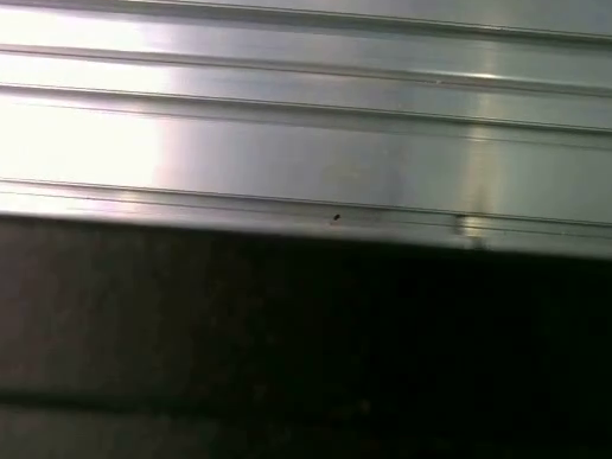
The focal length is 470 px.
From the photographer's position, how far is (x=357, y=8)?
19.7 cm

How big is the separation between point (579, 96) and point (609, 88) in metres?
0.013

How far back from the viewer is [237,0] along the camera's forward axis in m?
0.197

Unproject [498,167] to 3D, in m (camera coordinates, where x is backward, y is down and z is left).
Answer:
(-0.217, -0.029, -0.089)

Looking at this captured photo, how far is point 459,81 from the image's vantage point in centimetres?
20.9

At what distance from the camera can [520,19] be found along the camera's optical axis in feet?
0.646

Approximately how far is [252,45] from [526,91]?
12.3 cm

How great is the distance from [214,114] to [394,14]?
0.089 meters

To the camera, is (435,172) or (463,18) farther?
(435,172)

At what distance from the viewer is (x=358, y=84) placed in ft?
0.687

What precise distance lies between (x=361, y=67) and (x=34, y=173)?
0.155 m

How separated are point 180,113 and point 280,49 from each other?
5.3cm

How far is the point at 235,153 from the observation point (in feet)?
0.705

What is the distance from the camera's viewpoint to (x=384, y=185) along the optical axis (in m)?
0.218

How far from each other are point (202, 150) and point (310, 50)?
0.065m

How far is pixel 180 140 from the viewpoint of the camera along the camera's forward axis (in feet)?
0.699

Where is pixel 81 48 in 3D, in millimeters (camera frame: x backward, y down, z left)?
(-202, -79, 98)

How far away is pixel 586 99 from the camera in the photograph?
208 millimetres

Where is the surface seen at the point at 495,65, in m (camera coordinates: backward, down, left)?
(-0.207, -0.072, -0.084)
